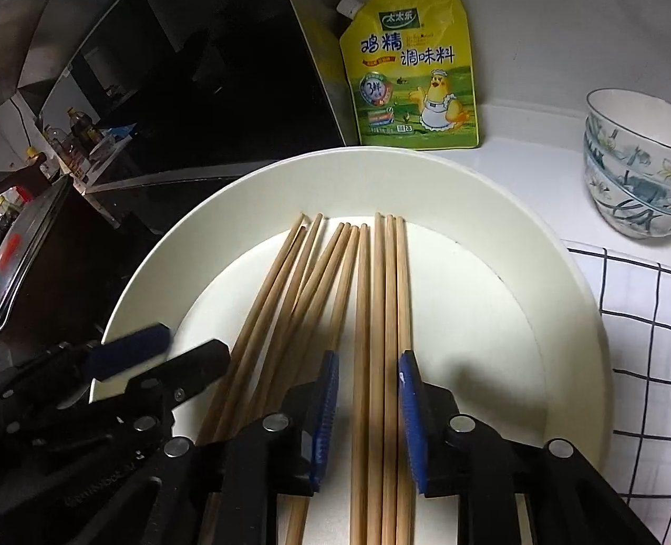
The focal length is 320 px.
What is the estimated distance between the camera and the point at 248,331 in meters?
0.206

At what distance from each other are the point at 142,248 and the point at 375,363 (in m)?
0.292

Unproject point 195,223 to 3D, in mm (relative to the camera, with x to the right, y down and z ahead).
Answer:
(-106, -37, 226)

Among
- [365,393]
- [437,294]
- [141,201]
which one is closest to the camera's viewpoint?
[365,393]

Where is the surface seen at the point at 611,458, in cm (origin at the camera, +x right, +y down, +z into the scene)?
(15.8, 10.8, 11.2)

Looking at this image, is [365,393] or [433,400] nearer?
[433,400]

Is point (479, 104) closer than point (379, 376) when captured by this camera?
No

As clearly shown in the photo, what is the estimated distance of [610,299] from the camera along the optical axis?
15.5cm

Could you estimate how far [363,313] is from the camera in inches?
7.56

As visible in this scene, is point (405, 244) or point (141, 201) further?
point (141, 201)

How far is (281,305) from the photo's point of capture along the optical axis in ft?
0.709

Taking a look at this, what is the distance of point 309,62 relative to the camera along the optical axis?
236 mm

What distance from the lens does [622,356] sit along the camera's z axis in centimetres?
13.9

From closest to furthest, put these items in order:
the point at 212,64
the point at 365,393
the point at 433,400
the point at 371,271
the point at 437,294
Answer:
the point at 433,400 < the point at 365,393 < the point at 437,294 < the point at 371,271 < the point at 212,64

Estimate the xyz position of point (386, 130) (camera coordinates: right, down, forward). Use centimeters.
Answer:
(5.0, -14.8, 30.8)

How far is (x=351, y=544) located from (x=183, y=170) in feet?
1.679

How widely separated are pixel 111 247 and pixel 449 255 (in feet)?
1.034

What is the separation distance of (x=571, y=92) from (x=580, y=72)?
0.97 inches

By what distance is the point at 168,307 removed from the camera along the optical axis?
0.761 feet

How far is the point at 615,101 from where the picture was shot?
15.7cm

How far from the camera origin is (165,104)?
0.345 meters

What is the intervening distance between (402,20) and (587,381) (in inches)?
12.28

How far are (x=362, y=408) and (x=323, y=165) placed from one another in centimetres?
15.6
